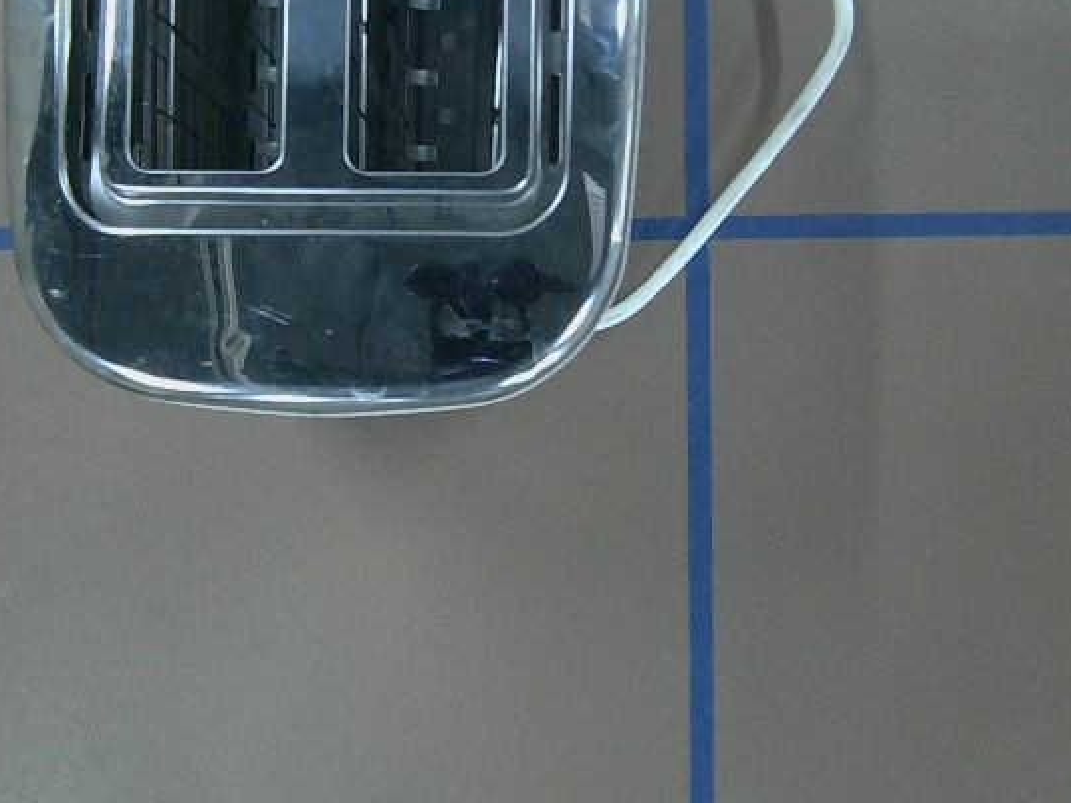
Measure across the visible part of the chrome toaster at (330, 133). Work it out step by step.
True size ≈ 15.1 cm
Opposite edges: (8, 133), (637, 133)
Size in the image = 637 - 8 = 629 px
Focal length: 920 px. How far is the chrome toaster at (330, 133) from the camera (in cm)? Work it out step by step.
Distance from the camera = focal length · true size / size in the image = 920 · 15.1 / 629 = 22.1 cm
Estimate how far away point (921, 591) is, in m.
0.390
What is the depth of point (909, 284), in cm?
39.2
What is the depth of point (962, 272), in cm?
39.1
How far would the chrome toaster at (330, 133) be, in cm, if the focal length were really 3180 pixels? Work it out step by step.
Distance from the camera = focal length · true size / size in the image = 3180 · 15.1 / 629 = 76.3 cm
